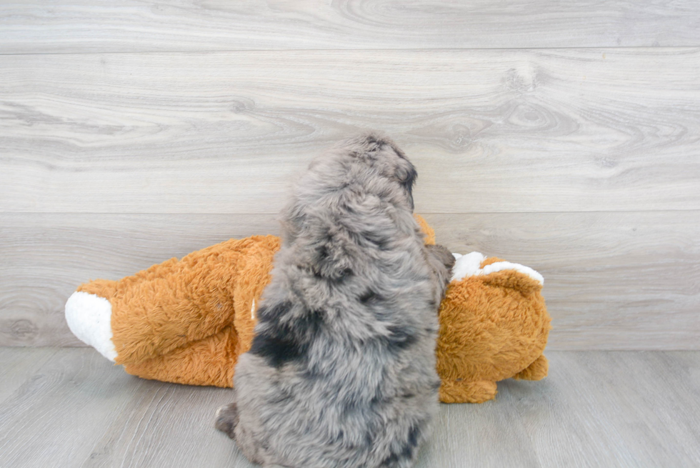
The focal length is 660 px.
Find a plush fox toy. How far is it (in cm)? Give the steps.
Location: (230, 291)
Endpoints: (66, 313), (548, 327)
Size in the image = √((548 − 66)² + (327 − 313)²) = 482 px
Physical size ≈ 55.0 cm
Depth = focal length × physical size ÷ size in the image = 660 × 55.0 ÷ 482 = 75.3 cm
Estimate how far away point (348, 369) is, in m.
0.60
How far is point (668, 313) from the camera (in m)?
0.84
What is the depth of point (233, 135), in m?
0.80
